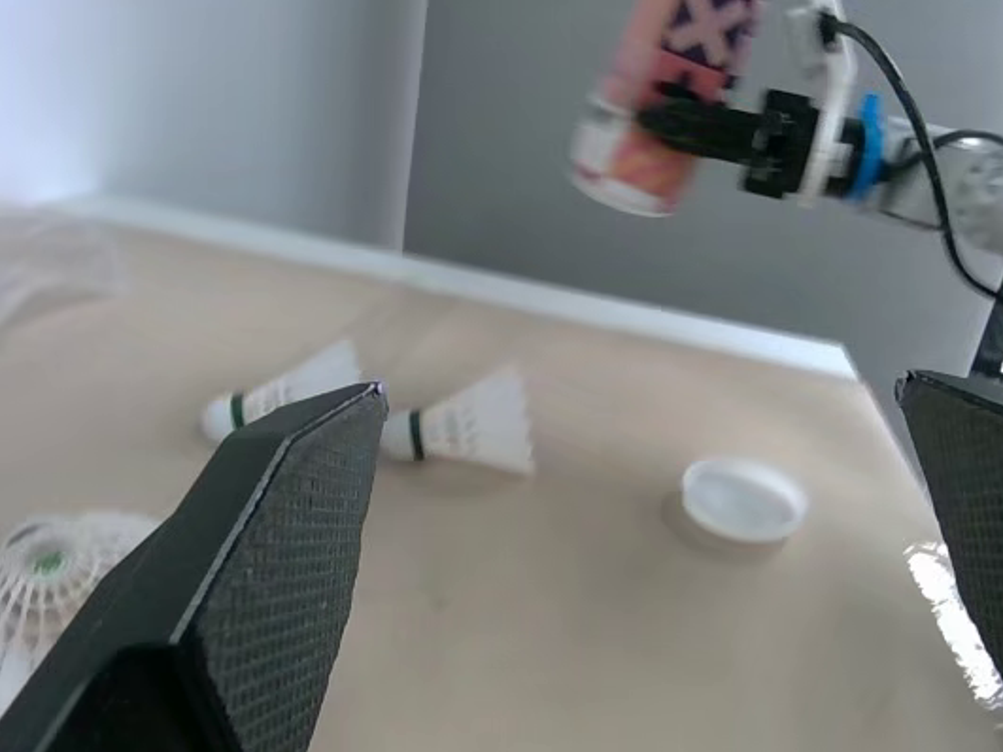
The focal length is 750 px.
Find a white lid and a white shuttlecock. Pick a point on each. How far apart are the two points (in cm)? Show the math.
White lid: pixel (741, 499), depth ≈ 40.9 cm
White shuttlecock: pixel (329, 369), depth ≈ 38.5 cm
Gap in the image plane ≈ 23.0 cm
Depth gap = 40.9 - 38.5 = 2.4 cm
Straight-line distance = √(gap in the image plane² + depth gap²) = √(23.0² + 2.4²) = 23.1 cm
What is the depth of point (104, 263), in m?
0.543
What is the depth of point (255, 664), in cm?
6.4
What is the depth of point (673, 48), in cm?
42.8
